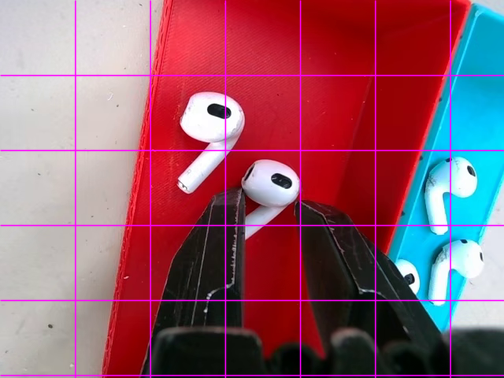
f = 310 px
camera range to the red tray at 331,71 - 10.6 cm.
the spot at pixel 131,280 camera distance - 10.5 cm.
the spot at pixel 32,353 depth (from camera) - 10.5 cm.
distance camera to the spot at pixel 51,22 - 8.8 cm.
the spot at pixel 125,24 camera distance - 9.2 cm.
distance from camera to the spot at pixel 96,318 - 10.8 cm.
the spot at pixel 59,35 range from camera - 8.9 cm.
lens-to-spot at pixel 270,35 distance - 9.8 cm.
